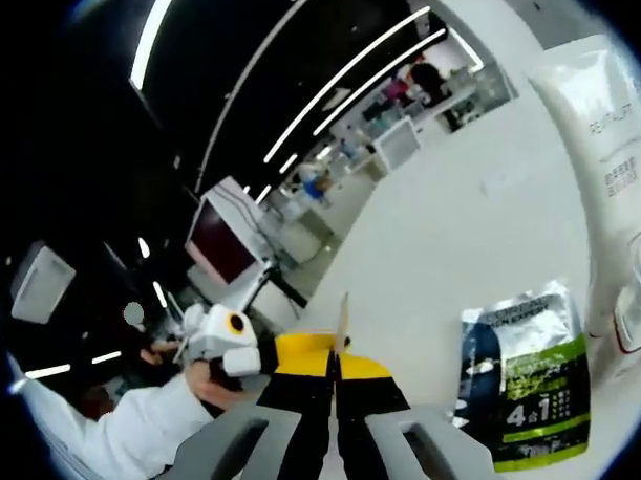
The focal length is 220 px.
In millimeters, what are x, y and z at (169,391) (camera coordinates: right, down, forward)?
(-168, 161, 157)

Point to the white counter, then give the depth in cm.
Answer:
[455, 239], 28.9 cm

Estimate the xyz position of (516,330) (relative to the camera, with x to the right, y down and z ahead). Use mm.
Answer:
(165, 75, 121)

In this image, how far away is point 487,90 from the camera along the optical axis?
1.19 metres

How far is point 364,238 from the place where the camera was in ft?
1.93

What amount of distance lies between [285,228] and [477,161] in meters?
3.33

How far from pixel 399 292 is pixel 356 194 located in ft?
7.74

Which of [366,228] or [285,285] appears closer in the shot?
[366,228]

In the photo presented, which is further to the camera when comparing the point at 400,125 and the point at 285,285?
the point at 400,125

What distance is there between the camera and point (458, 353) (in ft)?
0.52

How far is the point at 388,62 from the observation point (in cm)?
302.6

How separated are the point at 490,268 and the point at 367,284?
0.755 ft

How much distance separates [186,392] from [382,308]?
0.28m

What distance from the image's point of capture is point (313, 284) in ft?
8.97

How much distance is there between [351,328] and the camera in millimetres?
327

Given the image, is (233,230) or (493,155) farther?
(233,230)

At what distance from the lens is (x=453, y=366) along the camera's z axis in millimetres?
153

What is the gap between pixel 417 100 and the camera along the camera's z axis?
9.544 ft

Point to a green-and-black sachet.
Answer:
[520, 377]
